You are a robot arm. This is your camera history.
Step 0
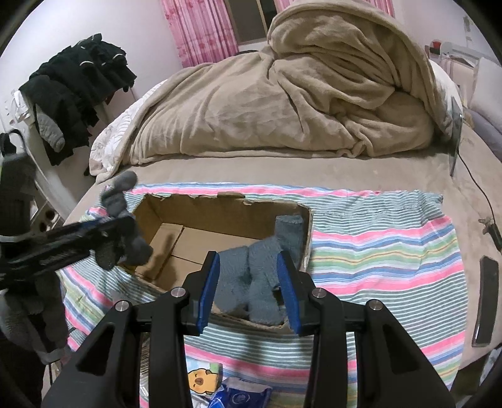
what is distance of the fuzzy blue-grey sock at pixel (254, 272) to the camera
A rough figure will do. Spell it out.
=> seven inches
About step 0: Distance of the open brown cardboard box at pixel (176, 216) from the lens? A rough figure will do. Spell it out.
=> eleven inches
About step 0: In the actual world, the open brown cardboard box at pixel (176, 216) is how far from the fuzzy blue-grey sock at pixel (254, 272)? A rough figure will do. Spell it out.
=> seven inches
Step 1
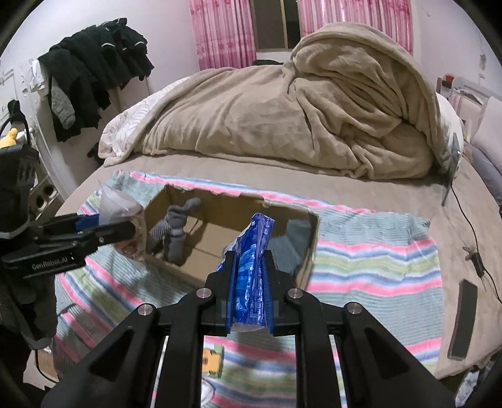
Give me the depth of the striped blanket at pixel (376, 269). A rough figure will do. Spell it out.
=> nine inches
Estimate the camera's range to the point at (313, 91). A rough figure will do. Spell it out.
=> fifteen inches
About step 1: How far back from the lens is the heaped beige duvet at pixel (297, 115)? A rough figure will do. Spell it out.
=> seventeen inches
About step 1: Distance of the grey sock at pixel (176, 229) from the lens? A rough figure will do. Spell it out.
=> ten inches
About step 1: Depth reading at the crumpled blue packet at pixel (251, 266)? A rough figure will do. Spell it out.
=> four inches
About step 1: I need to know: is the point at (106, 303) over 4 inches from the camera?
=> yes
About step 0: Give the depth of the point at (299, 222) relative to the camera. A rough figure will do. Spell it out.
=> eight inches
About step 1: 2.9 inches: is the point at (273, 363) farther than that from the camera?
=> yes
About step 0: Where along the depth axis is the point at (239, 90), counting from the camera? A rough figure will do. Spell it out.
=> sixteen inches
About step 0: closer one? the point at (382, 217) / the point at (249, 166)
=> the point at (382, 217)
